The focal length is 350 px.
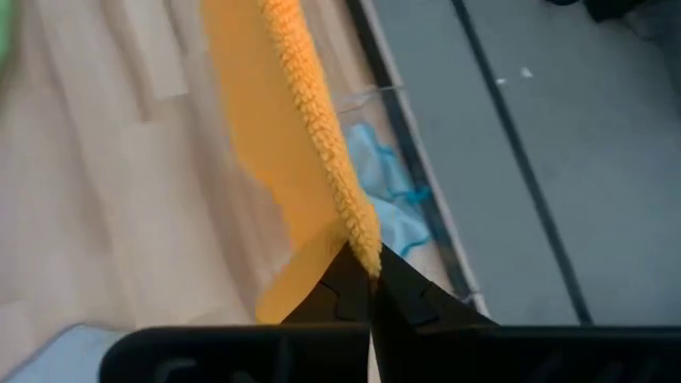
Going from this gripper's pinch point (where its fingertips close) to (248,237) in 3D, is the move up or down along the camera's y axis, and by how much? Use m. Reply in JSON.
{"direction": "down", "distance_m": 0.036}

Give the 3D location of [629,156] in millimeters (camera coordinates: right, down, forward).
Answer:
(1586, -203, 1852)

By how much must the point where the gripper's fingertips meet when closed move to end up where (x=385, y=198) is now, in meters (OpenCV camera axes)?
(0.052, -0.013, 0.335)

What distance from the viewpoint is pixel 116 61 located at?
423mm

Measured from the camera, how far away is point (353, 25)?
0.522 m

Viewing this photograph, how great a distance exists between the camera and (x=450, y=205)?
1507 millimetres

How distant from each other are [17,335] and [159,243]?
0.159 metres

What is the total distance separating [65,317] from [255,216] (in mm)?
228

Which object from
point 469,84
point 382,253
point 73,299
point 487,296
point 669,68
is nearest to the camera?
point 382,253

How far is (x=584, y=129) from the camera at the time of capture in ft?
5.895

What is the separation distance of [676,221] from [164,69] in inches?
100.00

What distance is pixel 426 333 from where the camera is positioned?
5.7cm

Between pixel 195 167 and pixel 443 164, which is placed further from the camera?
pixel 443 164

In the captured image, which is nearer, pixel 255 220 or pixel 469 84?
pixel 255 220

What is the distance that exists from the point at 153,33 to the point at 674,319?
2.519 m

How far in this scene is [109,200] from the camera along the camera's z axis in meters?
0.397

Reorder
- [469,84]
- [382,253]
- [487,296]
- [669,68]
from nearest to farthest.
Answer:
[382,253] < [487,296] < [469,84] < [669,68]

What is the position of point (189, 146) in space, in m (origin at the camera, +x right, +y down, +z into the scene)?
(-0.185, -0.060, 0.431)

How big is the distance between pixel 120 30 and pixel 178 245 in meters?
0.281

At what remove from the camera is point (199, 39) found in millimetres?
455

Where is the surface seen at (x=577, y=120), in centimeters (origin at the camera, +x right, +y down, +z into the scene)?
(125.9, -38.6, 179.2)

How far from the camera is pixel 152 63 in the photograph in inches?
17.10

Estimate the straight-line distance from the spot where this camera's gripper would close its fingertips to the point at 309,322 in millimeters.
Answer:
52

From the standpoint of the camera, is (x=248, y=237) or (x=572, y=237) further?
(x=572, y=237)

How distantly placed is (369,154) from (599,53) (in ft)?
7.117

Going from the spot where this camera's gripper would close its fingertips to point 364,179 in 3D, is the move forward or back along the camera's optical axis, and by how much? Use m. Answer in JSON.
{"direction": "forward", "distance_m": 0.338}

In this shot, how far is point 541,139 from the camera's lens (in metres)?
1.708
